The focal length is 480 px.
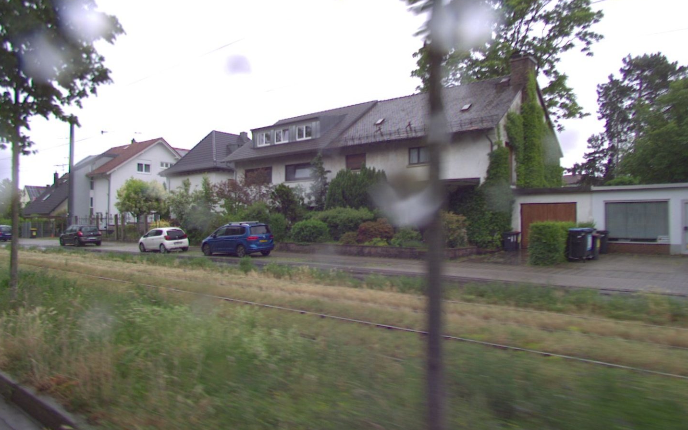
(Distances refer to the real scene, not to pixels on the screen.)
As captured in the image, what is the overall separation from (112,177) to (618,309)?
170 ft

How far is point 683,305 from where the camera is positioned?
20.9 metres

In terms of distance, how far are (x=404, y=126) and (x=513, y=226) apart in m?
8.72

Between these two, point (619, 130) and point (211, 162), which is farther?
point (619, 130)

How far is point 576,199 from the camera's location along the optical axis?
2364 cm

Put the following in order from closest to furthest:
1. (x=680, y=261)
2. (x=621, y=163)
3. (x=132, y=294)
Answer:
(x=132, y=294)
(x=680, y=261)
(x=621, y=163)

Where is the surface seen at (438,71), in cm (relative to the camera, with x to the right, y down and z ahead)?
(49, -72, 250)

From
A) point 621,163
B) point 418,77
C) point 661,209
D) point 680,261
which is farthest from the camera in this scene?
point 621,163

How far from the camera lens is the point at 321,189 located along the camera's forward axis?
3045 centimetres

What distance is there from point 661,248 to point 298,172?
75.7 feet

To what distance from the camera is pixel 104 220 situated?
51143 mm

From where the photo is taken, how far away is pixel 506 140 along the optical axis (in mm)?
25728

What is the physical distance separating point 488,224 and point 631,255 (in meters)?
6.25

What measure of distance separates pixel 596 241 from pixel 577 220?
14.2ft

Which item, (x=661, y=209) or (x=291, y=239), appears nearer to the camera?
(x=661, y=209)

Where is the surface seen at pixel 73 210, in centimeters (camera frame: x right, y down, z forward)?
(-3010, -50, 5220)

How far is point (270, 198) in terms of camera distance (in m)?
31.2

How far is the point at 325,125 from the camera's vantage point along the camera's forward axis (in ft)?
110

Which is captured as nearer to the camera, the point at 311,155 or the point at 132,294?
the point at 132,294

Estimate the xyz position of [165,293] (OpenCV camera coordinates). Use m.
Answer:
(-4.18, 1.78, 11.11)

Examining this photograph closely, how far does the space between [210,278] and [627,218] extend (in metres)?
18.9

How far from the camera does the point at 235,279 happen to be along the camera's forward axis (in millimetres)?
14064

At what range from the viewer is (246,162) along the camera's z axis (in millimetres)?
35302
